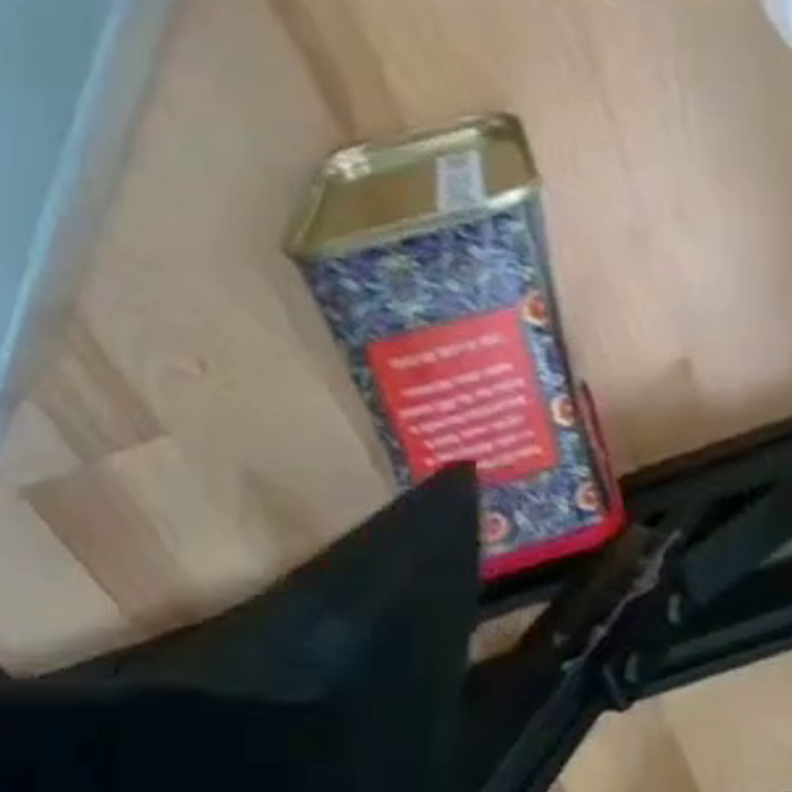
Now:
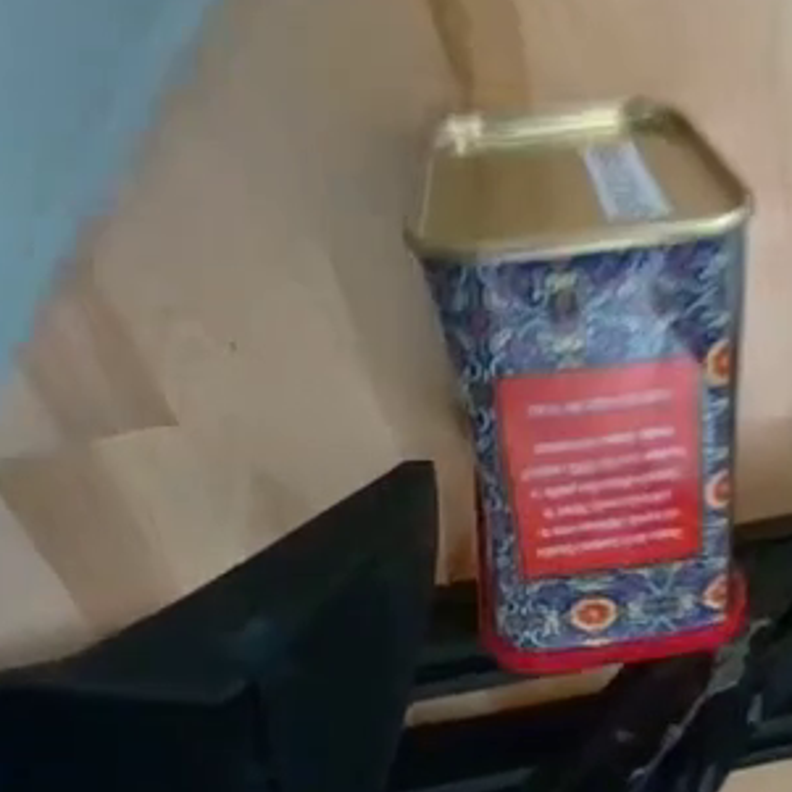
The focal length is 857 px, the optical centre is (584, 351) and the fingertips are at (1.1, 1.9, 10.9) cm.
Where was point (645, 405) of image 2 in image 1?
[483, 348]
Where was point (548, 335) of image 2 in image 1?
[395, 304]
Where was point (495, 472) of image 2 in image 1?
[382, 417]
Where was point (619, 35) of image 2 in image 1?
[466, 68]
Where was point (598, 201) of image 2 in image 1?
[435, 197]
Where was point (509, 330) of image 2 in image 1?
[365, 304]
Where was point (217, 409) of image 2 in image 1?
[197, 419]
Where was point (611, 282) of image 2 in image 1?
[434, 256]
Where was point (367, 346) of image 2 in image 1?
[309, 349]
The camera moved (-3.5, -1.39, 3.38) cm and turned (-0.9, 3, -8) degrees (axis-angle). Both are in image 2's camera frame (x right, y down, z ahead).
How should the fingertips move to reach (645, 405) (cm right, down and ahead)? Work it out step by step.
Match in image 1: (483, 348)
Lens distortion: small
Corrected for the turn = (483, 348) rotated by (0.9, -3, 8) degrees = (440, 317)
Parallax in x = 440 − 645 = -205 px
Pixels from centre = 440 − 584 = -144 px
Depth = (focal length × move right − pixels from centre × move ahead) / parallax = (857 × (-3.5) − (-144) × 3.38) / (-205) = (-2999.5 − (-486.72)) / (-205) = -2512.78 / (-205) = 12.3 cm
Right of the camera = (x − centre x) × depth / focal length = (645 − 584) × 12.3 / 857 = 0.9 cm
Down from the camera = (y − centre y) × depth / focal length = (405 − 351) × 12.3 / 857 = 0.8 cm
Offset = (right, down, depth) − fingertips = (0.9, 0.8, 12.3) − (1.1, 1.9, 10.9) = (-0.2, -1.1, 1.4) cm
Between the fingers? no
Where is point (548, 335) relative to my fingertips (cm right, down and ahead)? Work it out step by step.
Match in image 1: (395, 304)
Lens distortion: small
Corrected for the turn = (395, 304) rotated by (0.9, -3, 8) degrees = (357, 260)
Parallax in x = 357 − 548 = -191 px
Pixels from centre = 357 − 584 = -227 px
Depth = (focal length × move right − pixels from centre × move ahead) / parallax = (857 × (-3.5) − (-227) × 3.38) / (-191) = (-2999.5 − (-767.26)) / (-191) = -2232.24 / (-191) = 11.7 cm
Right of the camera = (x − centre x) × depth / focal length = (548 − 584) × 11.7 / 857 = -0.5 cm
Down from the camera = (y − centre y) × depth / focal length = (335 − 351) × 11.7 / 857 = -0.2 cm
Offset = (right, down, depth) − fingertips = (-0.5, -0.2, 11.7) − (1.1, 1.9, 10.9) = (-1.6, -2.1, 0.8) cm
Between the fingers? maybe
